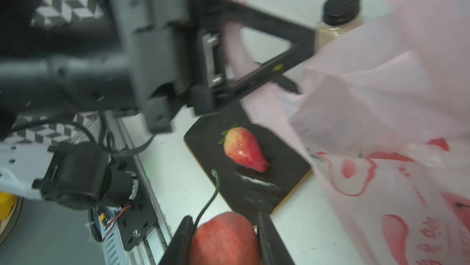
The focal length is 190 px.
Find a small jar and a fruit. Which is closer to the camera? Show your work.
Small jar: at (341, 18), depth ≈ 22.9 cm
Fruit: at (242, 150), depth ≈ 26.0 cm
Comparison: 22.9 < 26.0
Answer: small jar
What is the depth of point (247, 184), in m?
0.28
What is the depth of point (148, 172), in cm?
37.3
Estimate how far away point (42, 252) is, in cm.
39.0
